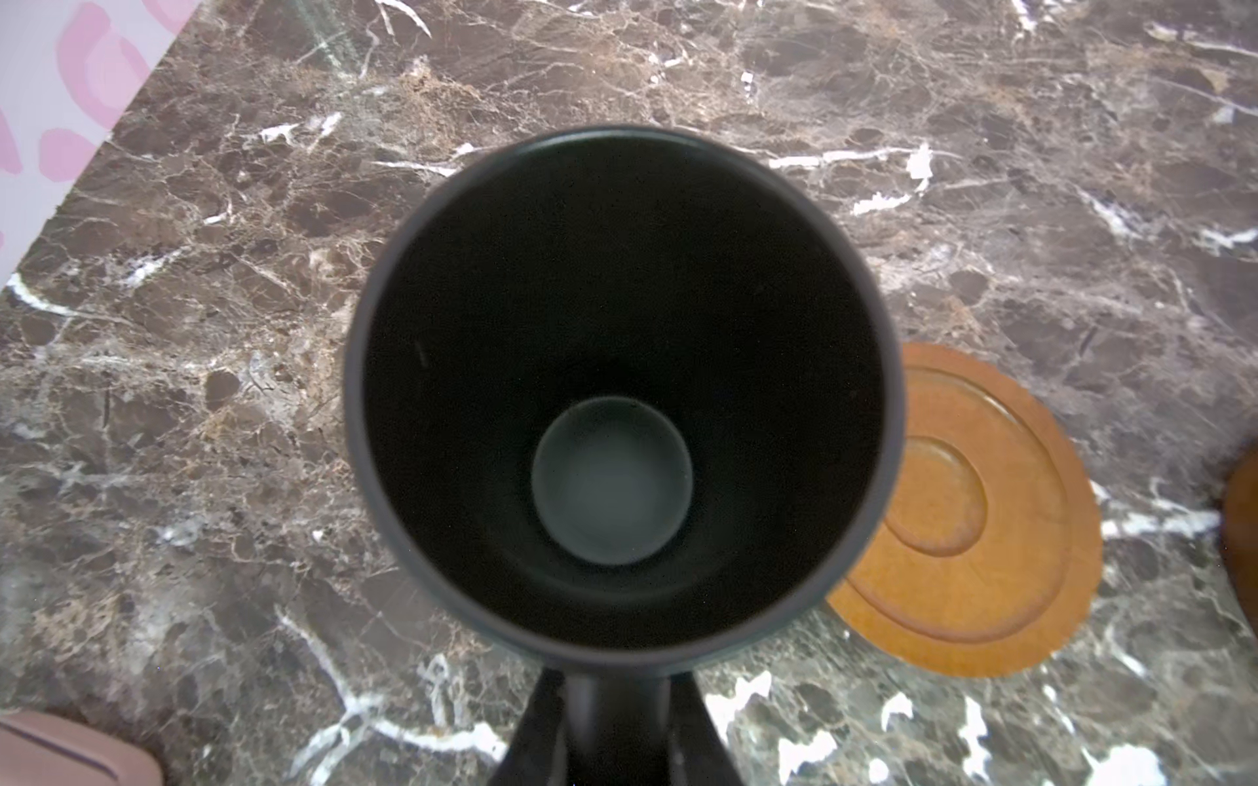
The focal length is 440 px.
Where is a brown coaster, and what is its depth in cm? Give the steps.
Pixel: (967, 591)
Endpoints: (938, 671), (1023, 390)
Size in pixels = √((1023 - 938)² + (671 - 390)²) = 294 px
True size ≈ 10.1 cm
Depth = focal length · true size / size in pixels = 440 · 10.1 / 294 = 15.1 cm
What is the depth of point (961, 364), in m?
0.171
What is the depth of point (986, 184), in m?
0.210
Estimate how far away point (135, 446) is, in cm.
18.4
